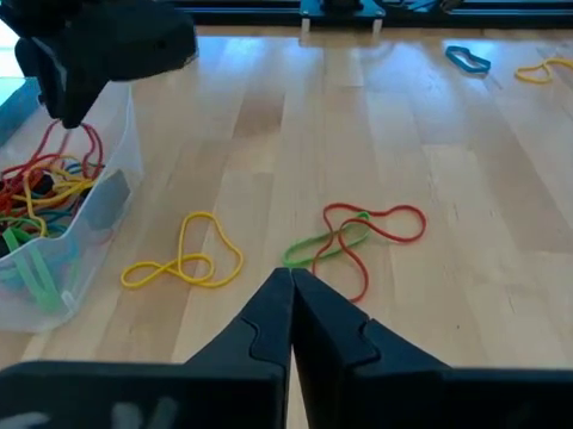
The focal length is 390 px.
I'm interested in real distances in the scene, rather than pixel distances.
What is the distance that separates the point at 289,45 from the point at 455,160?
0.30 meters

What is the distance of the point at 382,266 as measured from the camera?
280 mm

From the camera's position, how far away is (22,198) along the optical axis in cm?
28.5

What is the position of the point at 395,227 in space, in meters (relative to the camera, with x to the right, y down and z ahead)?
(0.084, 0.010, 0.307)

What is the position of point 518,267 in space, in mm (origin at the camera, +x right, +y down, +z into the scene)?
(163, 38, 284)

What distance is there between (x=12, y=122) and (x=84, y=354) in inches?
11.62

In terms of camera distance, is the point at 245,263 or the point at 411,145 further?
the point at 411,145

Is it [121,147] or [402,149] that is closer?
[121,147]

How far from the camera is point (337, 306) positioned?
8.0cm

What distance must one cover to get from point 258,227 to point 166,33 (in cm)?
15.2

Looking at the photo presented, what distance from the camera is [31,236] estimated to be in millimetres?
259

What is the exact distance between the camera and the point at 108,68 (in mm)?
200

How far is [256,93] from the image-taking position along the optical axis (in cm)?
45.0

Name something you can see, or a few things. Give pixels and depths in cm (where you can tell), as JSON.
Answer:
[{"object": "red-and-green knot", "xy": [358, 232], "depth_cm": 30.2}, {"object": "yellow band", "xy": [182, 257]}, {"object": "bin", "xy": [0, 257]}]

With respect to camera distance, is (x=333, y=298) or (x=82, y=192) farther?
(x=82, y=192)

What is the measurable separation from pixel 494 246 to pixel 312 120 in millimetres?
210

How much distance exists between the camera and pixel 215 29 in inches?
23.03

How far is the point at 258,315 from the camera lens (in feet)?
0.25
